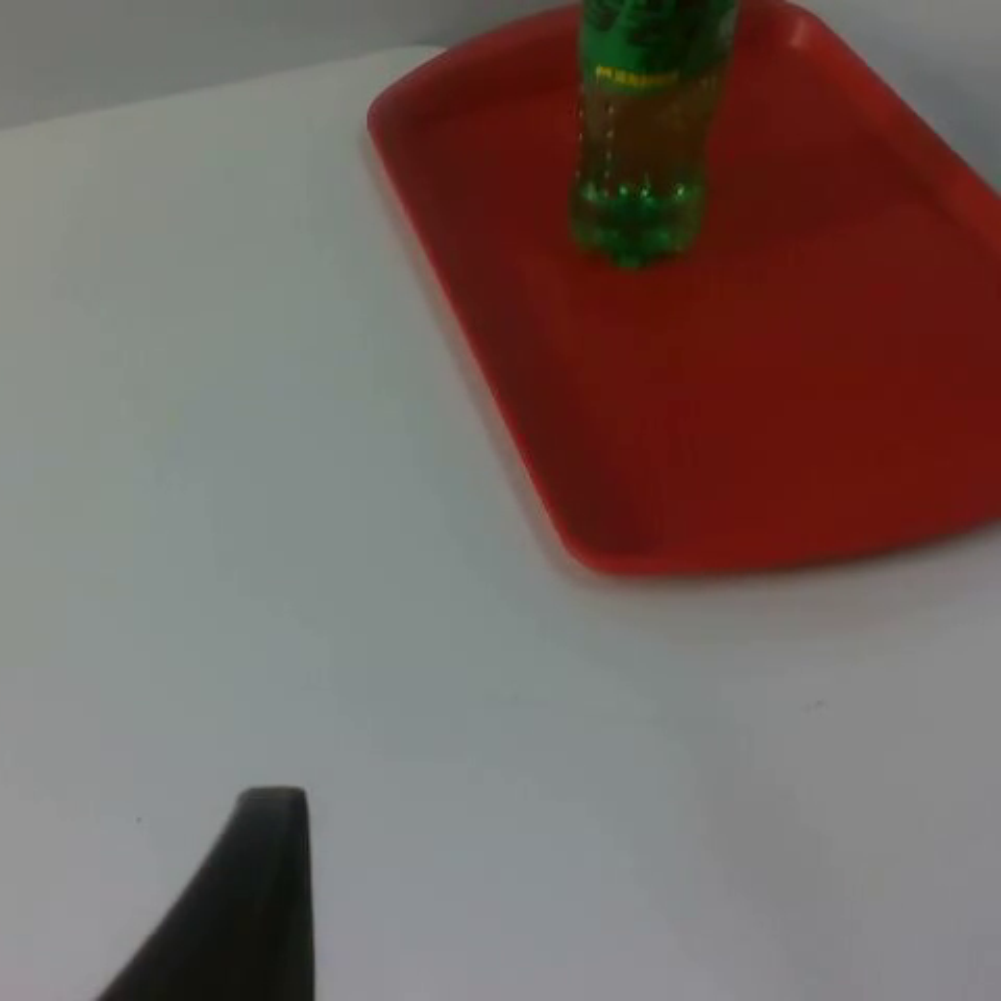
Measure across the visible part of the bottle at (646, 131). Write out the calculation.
Physical span ≈ 5.4 cm
Opposite edges: (580, 128), (707, 134)
Span in the image = √((707 − 580)² + (134 − 128)²) = 127 px
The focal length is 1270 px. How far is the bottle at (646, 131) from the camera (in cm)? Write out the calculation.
Distance = focal length × physical span / span in the image = 1270 × 5.4 / 127 = 54.0 cm
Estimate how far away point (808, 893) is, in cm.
40.7
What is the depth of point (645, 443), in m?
0.531
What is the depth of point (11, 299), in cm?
63.5
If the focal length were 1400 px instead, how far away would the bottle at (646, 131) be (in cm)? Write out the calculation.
Distance = focal length × physical span / span in the image = 1400 × 5.4 / 127 = 59.5 cm
